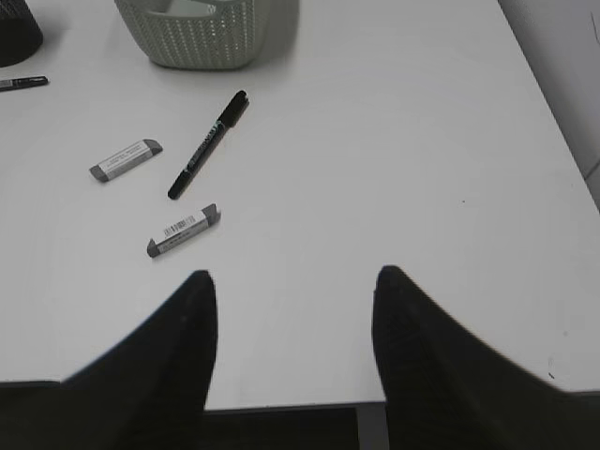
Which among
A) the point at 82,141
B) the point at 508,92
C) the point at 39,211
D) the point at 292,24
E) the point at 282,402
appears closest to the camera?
the point at 282,402

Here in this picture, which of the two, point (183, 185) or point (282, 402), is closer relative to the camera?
point (282, 402)

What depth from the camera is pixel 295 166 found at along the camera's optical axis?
0.422 metres

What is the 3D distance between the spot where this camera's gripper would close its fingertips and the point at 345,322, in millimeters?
231

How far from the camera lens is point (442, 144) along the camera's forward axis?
437mm

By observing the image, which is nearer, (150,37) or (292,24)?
(150,37)

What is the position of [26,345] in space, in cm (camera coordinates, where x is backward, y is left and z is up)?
(-33.3, 19.7, -9.9)

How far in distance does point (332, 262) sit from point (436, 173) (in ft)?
0.435

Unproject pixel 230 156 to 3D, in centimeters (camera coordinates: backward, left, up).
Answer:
(-42.9, 6.7, 4.8)

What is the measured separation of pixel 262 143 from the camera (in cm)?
43.7

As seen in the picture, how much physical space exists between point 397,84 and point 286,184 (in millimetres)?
172

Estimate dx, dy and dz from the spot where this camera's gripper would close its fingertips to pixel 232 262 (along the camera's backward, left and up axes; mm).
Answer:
(-247, 55, -19)

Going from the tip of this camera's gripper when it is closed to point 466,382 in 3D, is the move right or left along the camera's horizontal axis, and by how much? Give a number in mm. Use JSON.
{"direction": "right", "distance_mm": 26}

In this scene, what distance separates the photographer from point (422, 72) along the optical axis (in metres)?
0.492

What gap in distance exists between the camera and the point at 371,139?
1.446 ft

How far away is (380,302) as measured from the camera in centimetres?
11.2

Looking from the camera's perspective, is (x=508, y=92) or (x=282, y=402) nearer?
(x=282, y=402)

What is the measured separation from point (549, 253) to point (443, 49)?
0.257m

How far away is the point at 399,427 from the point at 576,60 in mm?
462

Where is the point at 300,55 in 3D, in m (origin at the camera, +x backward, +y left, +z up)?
(-0.507, 0.002, 0.167)

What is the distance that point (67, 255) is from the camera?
0.372 m

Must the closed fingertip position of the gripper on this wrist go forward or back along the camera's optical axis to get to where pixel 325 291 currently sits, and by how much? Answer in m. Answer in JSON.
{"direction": "forward", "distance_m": 0.234}

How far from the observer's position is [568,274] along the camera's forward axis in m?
0.364

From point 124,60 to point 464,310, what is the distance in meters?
0.422

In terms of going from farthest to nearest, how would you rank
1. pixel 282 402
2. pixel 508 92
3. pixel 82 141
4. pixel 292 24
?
pixel 292 24, pixel 508 92, pixel 82 141, pixel 282 402

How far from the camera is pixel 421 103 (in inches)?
18.38
